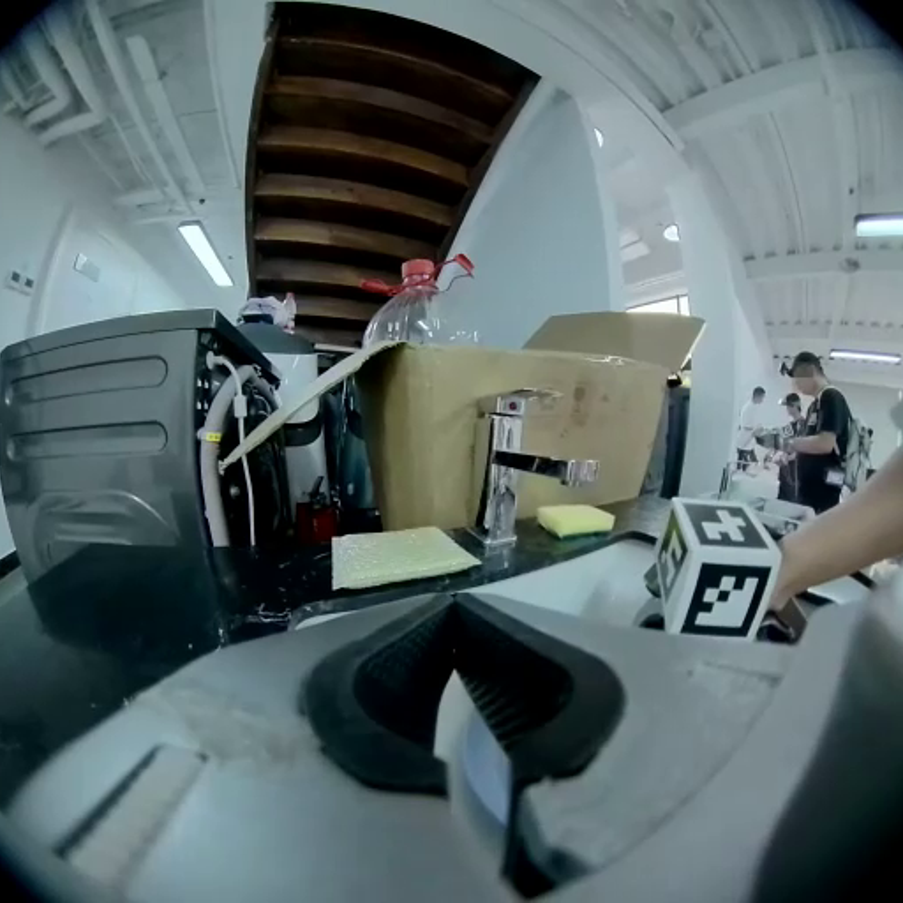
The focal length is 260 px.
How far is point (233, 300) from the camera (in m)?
2.367
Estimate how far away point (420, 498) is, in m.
0.348
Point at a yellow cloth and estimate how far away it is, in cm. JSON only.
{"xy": [399, 556], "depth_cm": 23.5}
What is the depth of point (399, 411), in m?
0.330
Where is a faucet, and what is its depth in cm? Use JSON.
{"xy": [500, 466], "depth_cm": 28.5}
